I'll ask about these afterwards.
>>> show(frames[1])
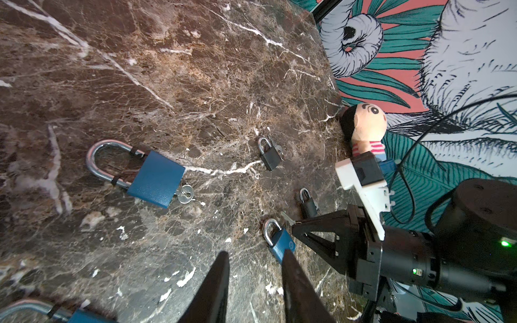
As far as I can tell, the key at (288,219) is 29.9 centimetres from the camera.
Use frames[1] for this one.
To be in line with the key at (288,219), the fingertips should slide 6.1 centimetres right.
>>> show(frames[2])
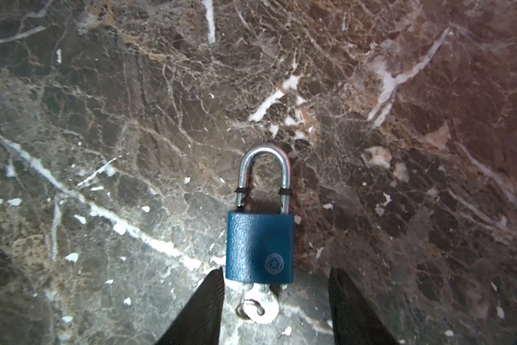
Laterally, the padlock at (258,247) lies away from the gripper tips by 0.7 centimetres left.
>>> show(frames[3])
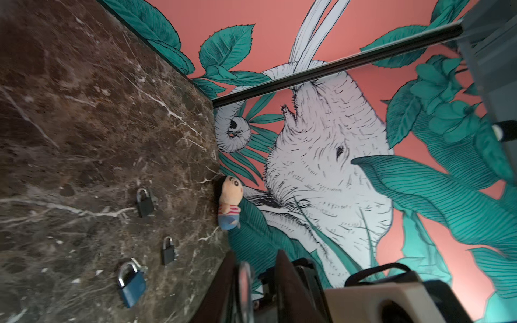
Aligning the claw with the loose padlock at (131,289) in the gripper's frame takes 19.6 centimetres left and 22.8 centimetres down.
